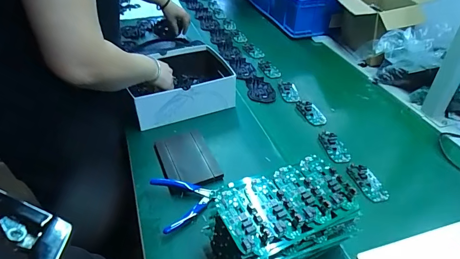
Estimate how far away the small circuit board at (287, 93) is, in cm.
84.6
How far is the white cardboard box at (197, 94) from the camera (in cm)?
77.0
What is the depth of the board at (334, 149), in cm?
70.3
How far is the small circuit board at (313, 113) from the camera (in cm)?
78.8
